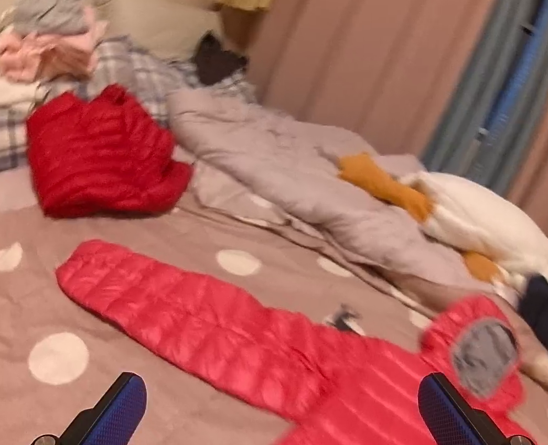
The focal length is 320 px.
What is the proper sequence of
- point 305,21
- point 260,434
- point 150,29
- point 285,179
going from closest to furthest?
point 260,434 → point 285,179 → point 150,29 → point 305,21

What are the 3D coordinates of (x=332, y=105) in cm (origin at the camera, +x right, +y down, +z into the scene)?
(25.1, -53.0, 137.1)

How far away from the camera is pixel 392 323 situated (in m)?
0.47

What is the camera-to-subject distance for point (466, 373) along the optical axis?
38.4 centimetres

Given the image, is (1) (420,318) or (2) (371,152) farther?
(2) (371,152)

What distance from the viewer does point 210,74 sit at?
3.624ft

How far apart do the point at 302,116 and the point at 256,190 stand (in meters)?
0.86

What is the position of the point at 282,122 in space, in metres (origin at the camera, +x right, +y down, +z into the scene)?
(0.030, -0.361, 1.128)

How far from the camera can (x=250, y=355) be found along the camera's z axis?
312mm

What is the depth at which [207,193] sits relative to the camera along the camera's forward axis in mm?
642

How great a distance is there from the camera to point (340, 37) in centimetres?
125.8

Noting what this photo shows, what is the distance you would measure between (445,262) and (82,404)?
603 millimetres

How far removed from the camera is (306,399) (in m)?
0.29

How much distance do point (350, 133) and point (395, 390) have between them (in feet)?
3.65

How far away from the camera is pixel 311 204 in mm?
665

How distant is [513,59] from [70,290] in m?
1.53

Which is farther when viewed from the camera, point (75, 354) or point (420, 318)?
point (420, 318)

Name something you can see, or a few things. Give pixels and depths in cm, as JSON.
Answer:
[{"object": "crumpled red jacket", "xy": [101, 159], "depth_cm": 48.4}, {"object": "rumpled grey quilt", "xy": [285, 167], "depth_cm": 78.2}]
